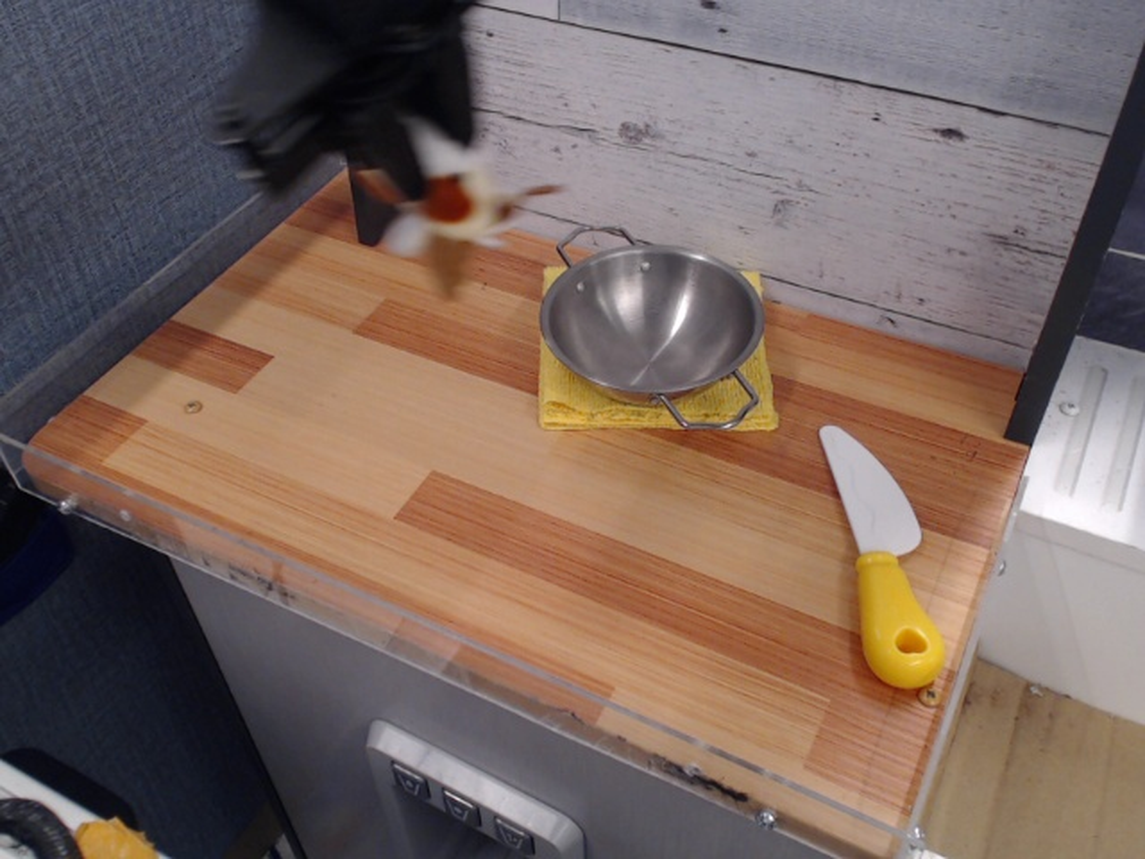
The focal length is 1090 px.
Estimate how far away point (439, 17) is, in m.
0.30
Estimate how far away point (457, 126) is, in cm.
33.6
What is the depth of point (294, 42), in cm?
28.6
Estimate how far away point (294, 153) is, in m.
0.30
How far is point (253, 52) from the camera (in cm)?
28.7
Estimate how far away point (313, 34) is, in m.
0.28
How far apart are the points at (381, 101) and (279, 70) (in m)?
0.03
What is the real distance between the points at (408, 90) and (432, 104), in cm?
1.0
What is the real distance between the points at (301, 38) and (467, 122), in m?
0.06
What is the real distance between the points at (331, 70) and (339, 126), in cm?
2.1
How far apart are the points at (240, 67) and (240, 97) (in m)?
0.01
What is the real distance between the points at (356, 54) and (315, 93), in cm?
1.7
